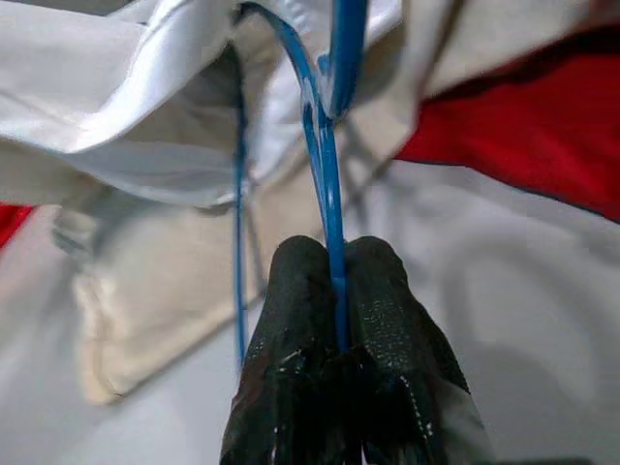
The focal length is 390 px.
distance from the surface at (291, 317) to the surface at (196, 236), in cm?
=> 15
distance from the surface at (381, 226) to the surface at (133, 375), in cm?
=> 14
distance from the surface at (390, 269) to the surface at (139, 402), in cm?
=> 17
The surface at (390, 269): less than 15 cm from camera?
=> yes
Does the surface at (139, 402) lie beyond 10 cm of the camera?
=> yes
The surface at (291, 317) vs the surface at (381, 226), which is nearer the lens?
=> surface at (291, 317)
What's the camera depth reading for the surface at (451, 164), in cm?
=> 15
